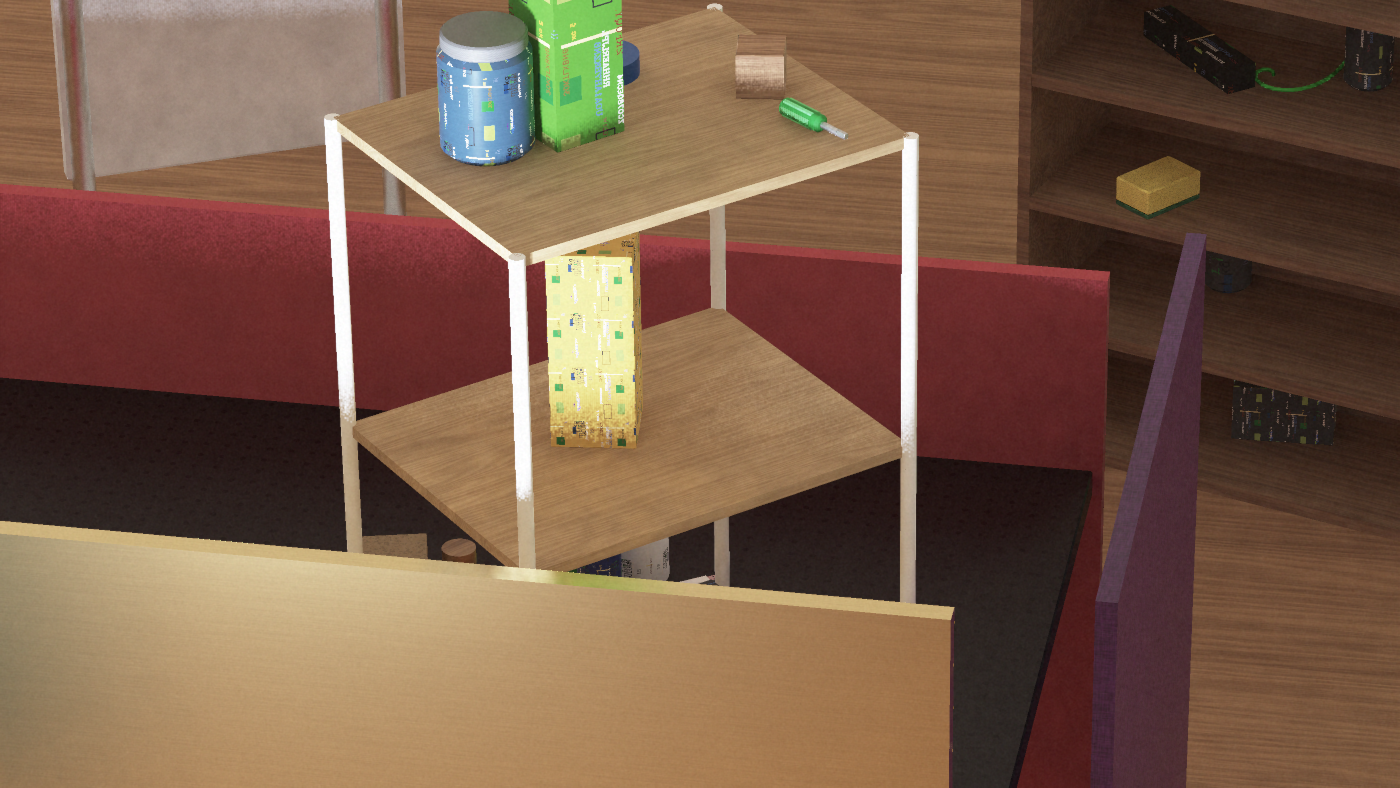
- Looking at this photo, what's the depth of the cube located at (761, 67)? Tell me briefly.
- Depth: 4.78 metres.
- How far does pixel (1077, 553) lie from the point of view of this shot? Answer in a sentence.
- It's about 5.53 metres away.
- Estimate the distance that separates the screwdriver located at (808, 117) and the cube located at (761, 67). Tell me briefly.
- Best guess: 0.08 metres.
- I want to know how far the box located at (595, 345) is from the camera. Tell me briefly.
- About 4.83 metres from the camera.
- Say the depth of the screwdriver located at (808, 117). Answer in a sentence.
- The screwdriver located at (808, 117) sits about 4.73 metres away.
- The jar located at (485, 88) — depth? Tell me briefly.
- 4.65 metres from the camera.
- Depth reading at pixel (793, 122)? Tell me briefly.
- About 4.76 metres.
- From the camera's point of view, is pixel (1321, 241) more than 4 metres away? (Y/N)
- Y
